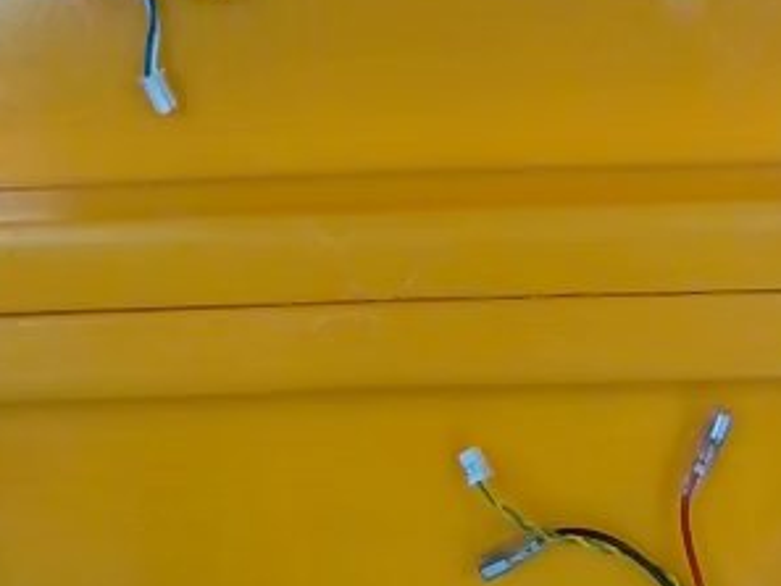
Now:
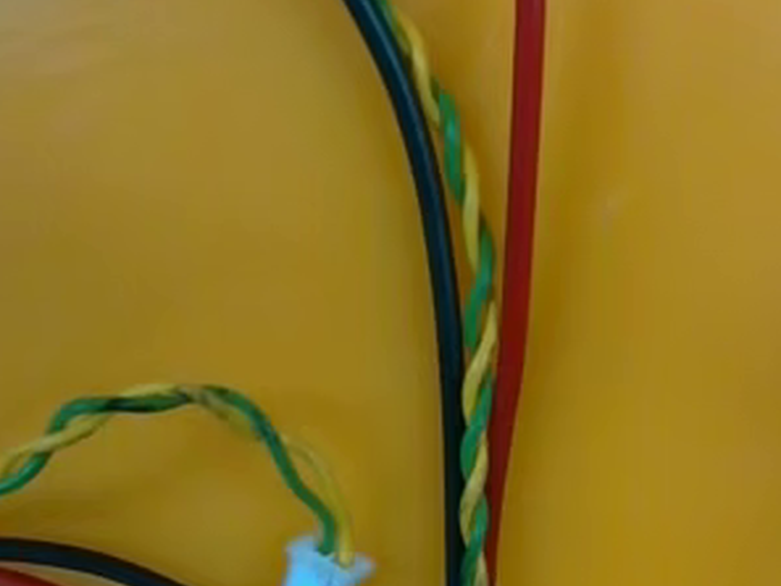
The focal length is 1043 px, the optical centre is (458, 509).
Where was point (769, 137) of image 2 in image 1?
[749, 576]
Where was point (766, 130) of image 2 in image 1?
[748, 574]
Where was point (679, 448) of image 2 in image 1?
out of view
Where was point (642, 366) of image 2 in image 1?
out of view
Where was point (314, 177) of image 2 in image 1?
out of view
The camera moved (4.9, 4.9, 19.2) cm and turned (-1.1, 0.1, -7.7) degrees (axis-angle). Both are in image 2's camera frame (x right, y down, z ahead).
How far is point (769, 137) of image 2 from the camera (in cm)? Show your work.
Same point in image 1: (749, 576)
Lens distortion: small
With the camera's turn undone = (749, 576) rotated by (1.1, -0.1, 7.7) degrees = (736, 594)
Shift in y = 594 - 137 = 457 px
Pixels from centre = 594 - 509 = 85 px
Depth = (focal length * move down - pixels from centre * move ahead) / shift = (1043 * 4.9 - 85 * 19.2) / 457 = (5110.7 - 1632) / 457 = 3478.7 / 457 = 7.6 cm
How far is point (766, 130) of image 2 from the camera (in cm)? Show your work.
Same point in image 1: (748, 574)
Lens distortion: small
With the camera's turn undone = (748, 574) rotated by (1.1, -0.1, 7.7) degrees = (736, 592)
Shift in y = 592 - 130 = 462 px
Pixels from centre = 592 - 509 = 83 px
Depth = (focal length * move down - pixels from centre * move ahead) / shift = (1043 * 4.9 - 83 * 19.2) / 462 = (5110.7 - 1593.6) / 462 = 3517.1 / 462 = 7.6 cm
